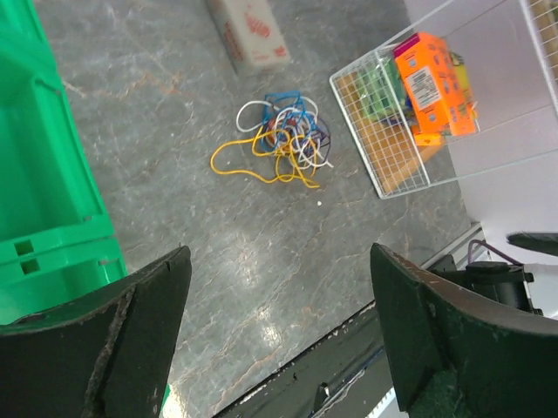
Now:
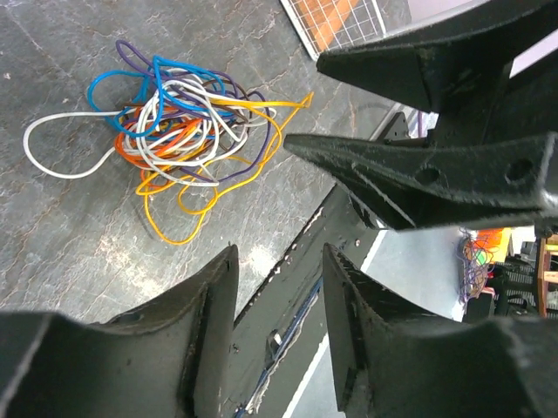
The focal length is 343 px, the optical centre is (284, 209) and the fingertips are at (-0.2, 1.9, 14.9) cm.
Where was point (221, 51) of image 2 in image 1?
[324, 178]
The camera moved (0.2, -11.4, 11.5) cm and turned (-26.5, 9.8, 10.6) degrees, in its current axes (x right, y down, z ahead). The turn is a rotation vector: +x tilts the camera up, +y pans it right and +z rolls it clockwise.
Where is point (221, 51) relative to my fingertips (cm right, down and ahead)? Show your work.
Match in image 1: (324, 178)
Lens distortion: small
Corrected for the turn = (324, 178) rotated by (26.5, -9.8, -10.6) degrees = (242, -4)
Shift in y = -4 - 51 = -55 px
Pixels from centre = -4 - 209 = -213 px
Depth = (focal length × move down - pixels from centre × move ahead) / shift = (343 × (-11.4) - (-213) × 11.5) / (-55) = (-3910.2 - (-2449.5)) / (-55) = -1460.7 / (-55) = 26.6 cm
Right of the camera = (x - centre x) × depth / focal length = (221 - 284) × 26.6 / 343 = -4.9 cm
Down from the camera = (y - centre y) × depth / focal length = (51 - 209) × 26.6 / 343 = -12.3 cm
From the fingertips = (right, down, depth) - fingertips = (-4.9, -12.3, 26.6) - (-0.2, 1.9, 14.9) = (-4.7, -14.2, 11.7) cm
Between the fingers? no
